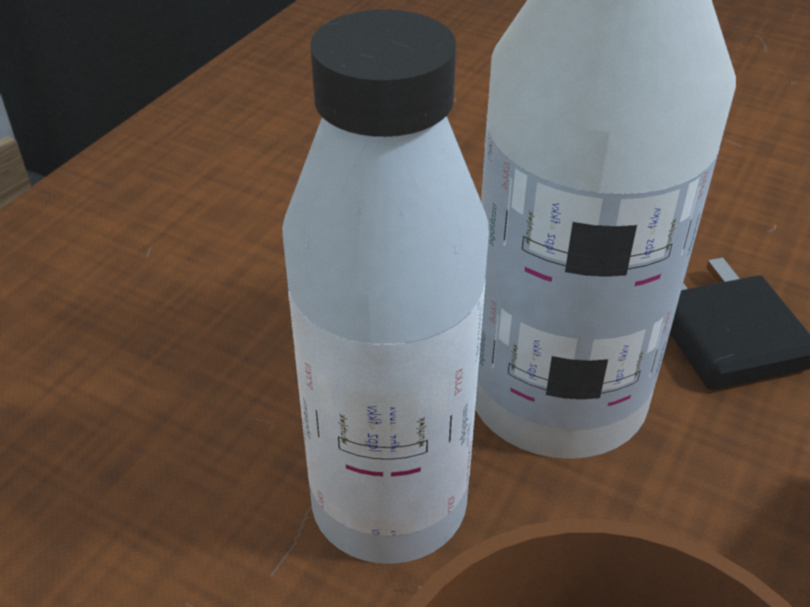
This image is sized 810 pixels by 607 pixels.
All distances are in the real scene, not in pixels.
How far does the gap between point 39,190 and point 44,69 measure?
1.130m

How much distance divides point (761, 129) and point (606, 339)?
234 millimetres

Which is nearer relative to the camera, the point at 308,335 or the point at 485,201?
the point at 308,335

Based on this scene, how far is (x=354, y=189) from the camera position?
0.670ft

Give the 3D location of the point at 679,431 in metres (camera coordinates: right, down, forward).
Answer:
(0.092, 0.043, 0.324)

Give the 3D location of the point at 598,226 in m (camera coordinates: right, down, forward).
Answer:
(0.050, -0.020, 0.249)

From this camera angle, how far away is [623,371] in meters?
0.290

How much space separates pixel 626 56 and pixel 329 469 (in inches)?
5.22

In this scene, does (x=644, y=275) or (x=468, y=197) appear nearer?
(x=468, y=197)

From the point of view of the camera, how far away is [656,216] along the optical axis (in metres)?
0.249

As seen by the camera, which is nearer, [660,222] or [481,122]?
[660,222]

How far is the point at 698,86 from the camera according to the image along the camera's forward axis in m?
0.231

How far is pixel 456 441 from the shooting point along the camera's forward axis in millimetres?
261

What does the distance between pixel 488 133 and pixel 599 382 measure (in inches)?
3.29

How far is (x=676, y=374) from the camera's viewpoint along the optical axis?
34.3 centimetres

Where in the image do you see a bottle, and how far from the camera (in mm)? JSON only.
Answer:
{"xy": [386, 288], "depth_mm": 212}

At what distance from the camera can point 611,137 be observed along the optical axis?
231mm

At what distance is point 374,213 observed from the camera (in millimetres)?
205
